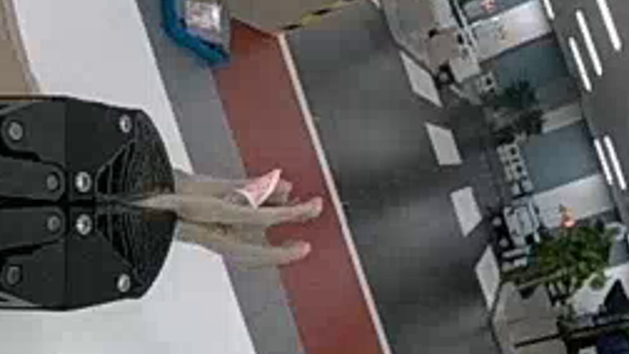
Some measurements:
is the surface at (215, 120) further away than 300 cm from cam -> No.
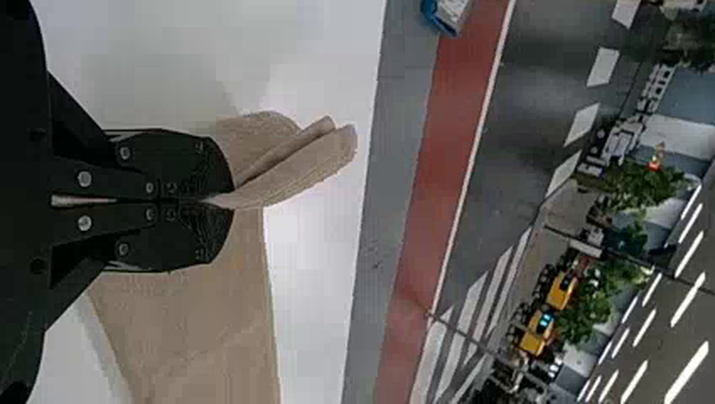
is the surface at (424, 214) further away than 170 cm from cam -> Yes.
